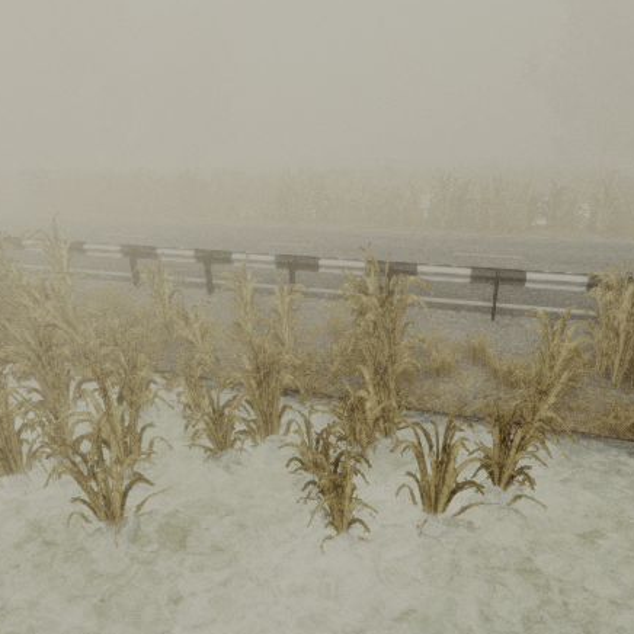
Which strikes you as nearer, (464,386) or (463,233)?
(464,386)

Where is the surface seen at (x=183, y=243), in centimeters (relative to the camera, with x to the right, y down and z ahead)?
(-396, -218, 1480)

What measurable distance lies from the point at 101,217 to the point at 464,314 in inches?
732

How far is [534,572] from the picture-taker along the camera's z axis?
425 cm

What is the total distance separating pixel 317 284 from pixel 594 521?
7.12 m

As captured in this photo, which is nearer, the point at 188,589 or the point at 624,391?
the point at 188,589

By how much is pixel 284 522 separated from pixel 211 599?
1.09 metres

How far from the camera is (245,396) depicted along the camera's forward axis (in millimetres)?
5306

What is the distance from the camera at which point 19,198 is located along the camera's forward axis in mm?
26472

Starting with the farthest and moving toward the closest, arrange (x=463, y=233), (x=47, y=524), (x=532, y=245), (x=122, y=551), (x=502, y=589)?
1. (x=463, y=233)
2. (x=532, y=245)
3. (x=47, y=524)
4. (x=122, y=551)
5. (x=502, y=589)

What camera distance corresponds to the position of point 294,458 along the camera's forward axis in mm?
5063

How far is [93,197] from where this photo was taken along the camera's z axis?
2383 centimetres

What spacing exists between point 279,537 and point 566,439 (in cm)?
359

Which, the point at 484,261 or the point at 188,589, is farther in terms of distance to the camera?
the point at 484,261

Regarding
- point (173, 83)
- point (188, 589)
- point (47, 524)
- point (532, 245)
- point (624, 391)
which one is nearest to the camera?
point (188, 589)

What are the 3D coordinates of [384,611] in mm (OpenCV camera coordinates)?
(621, 2673, 4030)

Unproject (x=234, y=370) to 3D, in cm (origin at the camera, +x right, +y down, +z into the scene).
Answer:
(-123, 84, 732)

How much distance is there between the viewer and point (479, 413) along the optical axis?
19.2 feet

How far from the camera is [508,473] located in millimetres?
4442

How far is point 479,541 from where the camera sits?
4.66 metres

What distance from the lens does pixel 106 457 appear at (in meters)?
6.55
